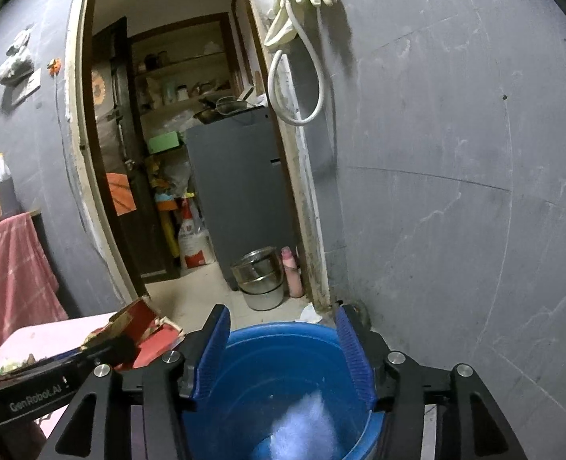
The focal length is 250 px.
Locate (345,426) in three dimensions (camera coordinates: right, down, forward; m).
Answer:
(0.102, 0.310, 0.286)

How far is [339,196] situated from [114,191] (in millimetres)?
1381

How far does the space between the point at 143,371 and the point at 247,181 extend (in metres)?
1.10

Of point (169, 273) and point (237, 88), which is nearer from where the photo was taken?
point (169, 273)

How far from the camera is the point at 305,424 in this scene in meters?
0.33

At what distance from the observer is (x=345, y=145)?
700 millimetres

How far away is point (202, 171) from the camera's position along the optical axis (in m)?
1.05

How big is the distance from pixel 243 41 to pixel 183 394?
2.08 meters

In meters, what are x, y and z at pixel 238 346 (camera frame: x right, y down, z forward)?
(-0.067, 0.175, 0.334)

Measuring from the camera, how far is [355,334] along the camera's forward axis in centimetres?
8.9

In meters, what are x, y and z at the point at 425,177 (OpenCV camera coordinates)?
(0.290, -0.110, 0.430)

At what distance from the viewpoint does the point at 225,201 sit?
3.658 feet

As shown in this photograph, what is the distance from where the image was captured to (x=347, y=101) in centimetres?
60.5

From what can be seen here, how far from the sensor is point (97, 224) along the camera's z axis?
63.8 cm

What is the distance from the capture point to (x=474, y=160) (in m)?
0.30

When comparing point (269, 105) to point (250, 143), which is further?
point (250, 143)

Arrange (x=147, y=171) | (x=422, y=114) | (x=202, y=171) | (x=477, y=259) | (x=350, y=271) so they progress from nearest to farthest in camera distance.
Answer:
1. (x=477, y=259)
2. (x=422, y=114)
3. (x=350, y=271)
4. (x=202, y=171)
5. (x=147, y=171)

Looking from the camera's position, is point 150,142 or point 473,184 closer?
point 473,184

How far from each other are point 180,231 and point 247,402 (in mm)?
1448

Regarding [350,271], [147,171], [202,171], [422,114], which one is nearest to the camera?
[422,114]

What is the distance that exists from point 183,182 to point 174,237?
46.4 centimetres

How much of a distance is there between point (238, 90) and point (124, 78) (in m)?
0.93

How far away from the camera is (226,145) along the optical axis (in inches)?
41.53
